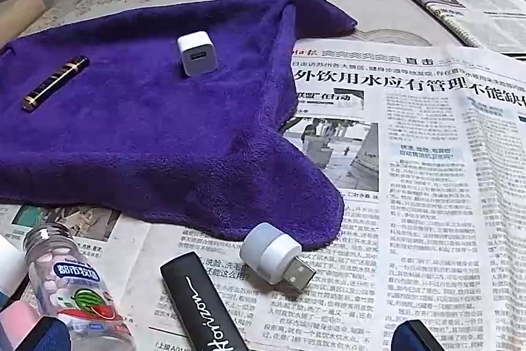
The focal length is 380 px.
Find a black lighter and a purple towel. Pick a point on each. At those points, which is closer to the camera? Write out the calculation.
Black lighter: at (213, 332), depth ≈ 16.0 cm
Purple towel: at (132, 126), depth ≈ 26.6 cm
Comparison: 16.0 < 26.6
Closer: black lighter
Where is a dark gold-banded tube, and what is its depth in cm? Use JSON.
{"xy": [56, 82], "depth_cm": 32.5}
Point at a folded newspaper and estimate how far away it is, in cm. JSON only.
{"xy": [475, 10], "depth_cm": 31.8}
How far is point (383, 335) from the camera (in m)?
0.155
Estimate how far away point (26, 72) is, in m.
0.365
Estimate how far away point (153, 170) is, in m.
0.193
